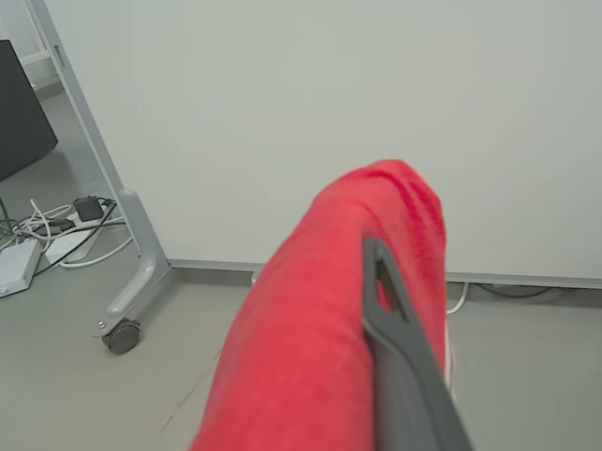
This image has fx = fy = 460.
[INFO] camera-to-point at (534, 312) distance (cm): 73.2
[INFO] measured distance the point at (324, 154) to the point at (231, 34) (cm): 21.4
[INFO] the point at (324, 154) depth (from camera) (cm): 70.9
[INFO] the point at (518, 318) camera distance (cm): 72.9
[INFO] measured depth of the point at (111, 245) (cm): 125.5
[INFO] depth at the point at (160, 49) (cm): 71.2
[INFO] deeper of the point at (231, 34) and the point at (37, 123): point at (37, 123)
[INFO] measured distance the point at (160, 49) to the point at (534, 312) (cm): 73.0
